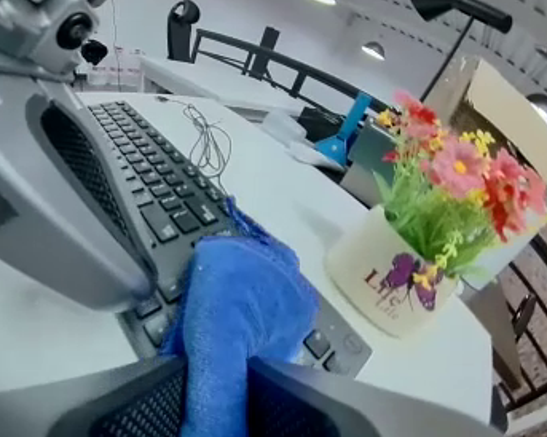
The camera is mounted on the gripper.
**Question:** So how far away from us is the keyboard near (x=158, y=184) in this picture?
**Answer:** About 0.200m from the camera.

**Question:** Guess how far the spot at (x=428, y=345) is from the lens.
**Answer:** Depth: 0.234m.

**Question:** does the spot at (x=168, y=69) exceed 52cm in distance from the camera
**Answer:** Yes.

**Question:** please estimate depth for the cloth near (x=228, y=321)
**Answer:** 0.099m or so.

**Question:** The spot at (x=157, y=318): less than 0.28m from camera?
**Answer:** Yes.

